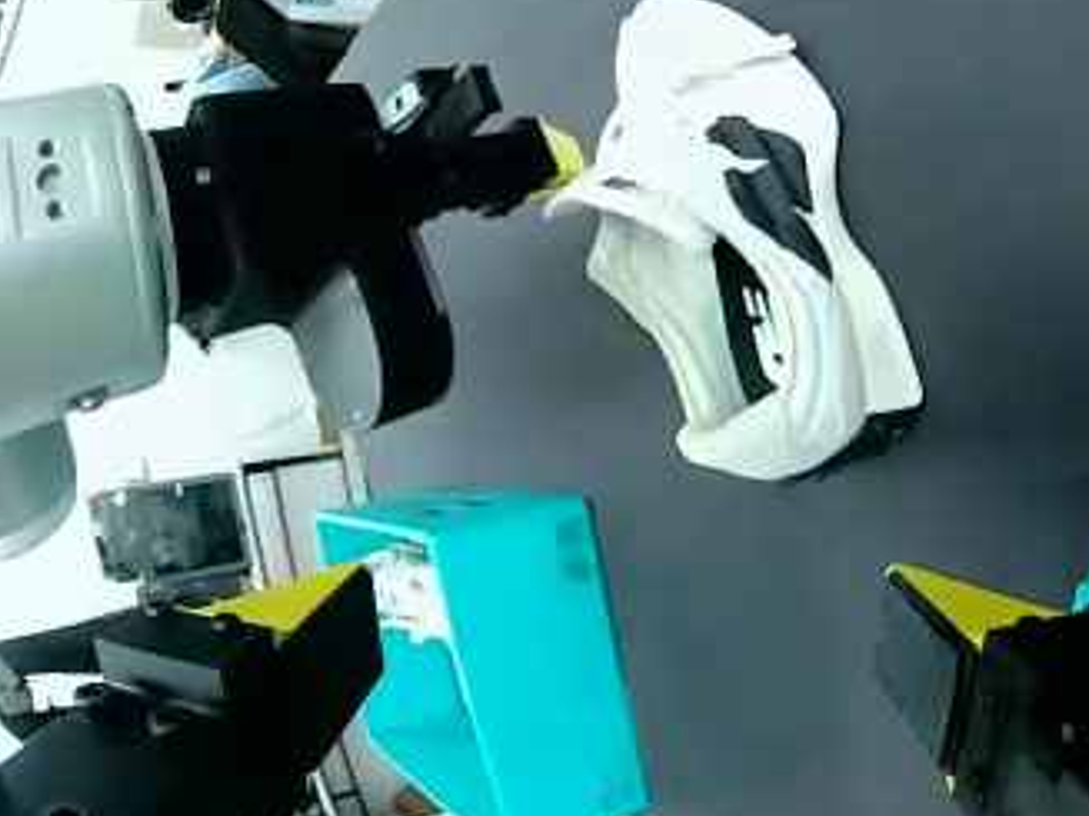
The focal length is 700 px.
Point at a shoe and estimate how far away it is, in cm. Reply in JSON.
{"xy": [740, 244], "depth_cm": 30.7}
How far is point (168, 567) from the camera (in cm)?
217.3
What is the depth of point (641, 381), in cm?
49.7
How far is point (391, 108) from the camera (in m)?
0.216
